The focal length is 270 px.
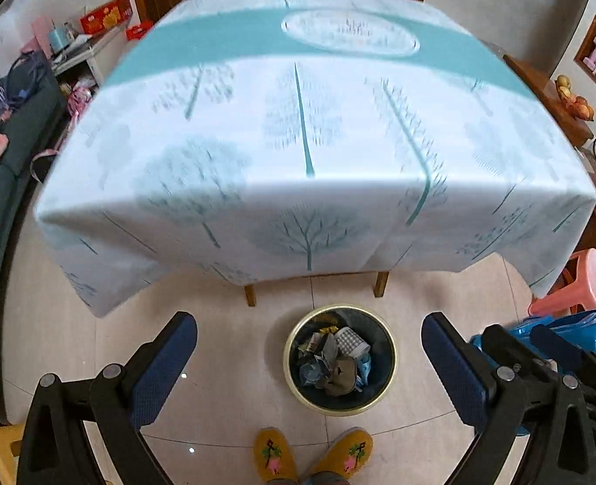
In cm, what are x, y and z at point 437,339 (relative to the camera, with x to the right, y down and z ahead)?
(5.4, 3.8, 9.0)

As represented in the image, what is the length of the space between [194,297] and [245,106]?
717mm

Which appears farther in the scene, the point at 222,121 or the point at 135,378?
the point at 222,121

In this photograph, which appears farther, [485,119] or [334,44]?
[334,44]

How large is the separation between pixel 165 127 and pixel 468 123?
0.930 feet

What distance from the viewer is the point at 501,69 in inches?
11.35

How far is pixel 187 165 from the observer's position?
0.179 metres

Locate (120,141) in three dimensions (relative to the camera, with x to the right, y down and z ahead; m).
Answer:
(-0.164, -0.091, 0.195)

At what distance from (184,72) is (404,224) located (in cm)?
28.1

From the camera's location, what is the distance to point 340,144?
0.186 metres

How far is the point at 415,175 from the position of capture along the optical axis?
175 millimetres

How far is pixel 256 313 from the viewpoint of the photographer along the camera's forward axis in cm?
78.5

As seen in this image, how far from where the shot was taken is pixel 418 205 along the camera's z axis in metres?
0.193

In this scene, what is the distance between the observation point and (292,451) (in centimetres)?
60.8

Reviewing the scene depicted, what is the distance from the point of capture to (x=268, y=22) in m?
0.303

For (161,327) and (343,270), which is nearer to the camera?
(343,270)

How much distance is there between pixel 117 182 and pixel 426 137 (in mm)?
254

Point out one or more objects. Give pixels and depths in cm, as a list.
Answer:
- table (307, 118): 19.9 cm
- bin (387, 385): 47.3 cm
